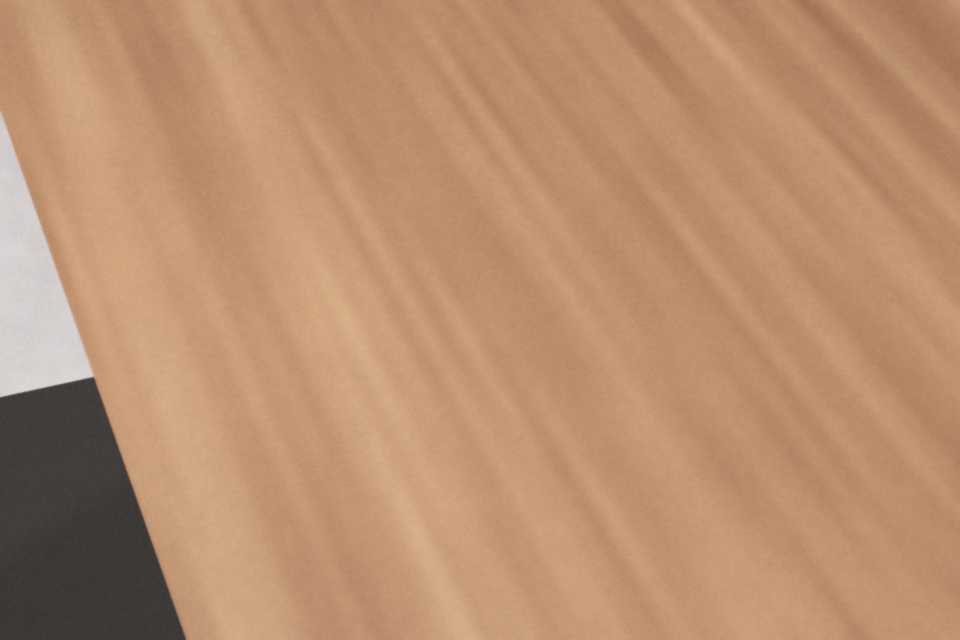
point-to-point distance the surface at 634,524–the surface at 41,553 (metres): 0.447
the surface at 41,553 camera distance (metres): 0.535
the surface at 149,318 camera depth (metres): 0.153
d(the surface at 951,199, the surface at 149,318) (metres): 0.092
the surface at 127,204 camera distance (metres): 0.164
estimated depth of the surface at 951,199 (metres): 0.159
farther from lens, the surface at 0,124 or the surface at 111,456: surface at 0,124
